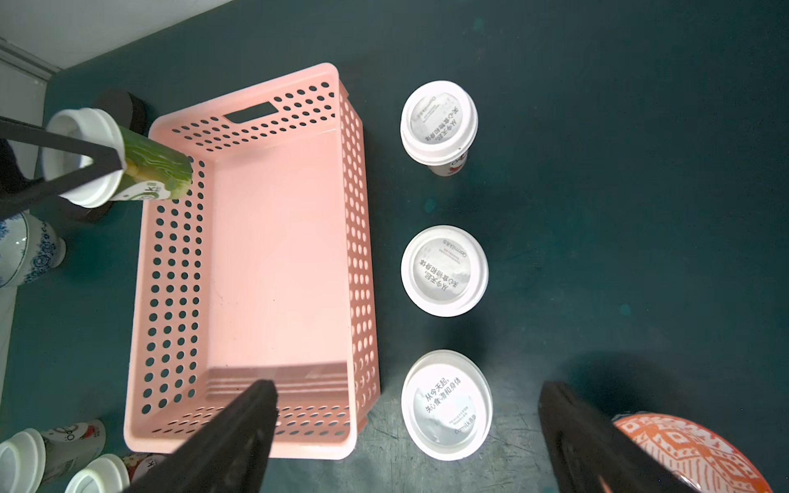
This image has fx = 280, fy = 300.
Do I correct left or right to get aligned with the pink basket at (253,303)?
left
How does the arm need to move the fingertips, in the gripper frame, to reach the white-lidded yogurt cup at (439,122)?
right: 3.4 cm; up: 6.6 cm; forward: 21.2 cm
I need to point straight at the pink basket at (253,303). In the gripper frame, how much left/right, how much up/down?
left: 19.4 cm; down: 14.0 cm
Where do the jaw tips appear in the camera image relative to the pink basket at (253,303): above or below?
below
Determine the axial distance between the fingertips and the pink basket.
22.3 cm
